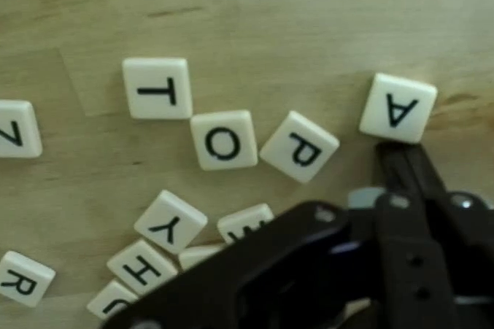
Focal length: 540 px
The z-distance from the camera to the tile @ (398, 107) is 16 centimeters.
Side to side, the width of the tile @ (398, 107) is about 2 centimeters.
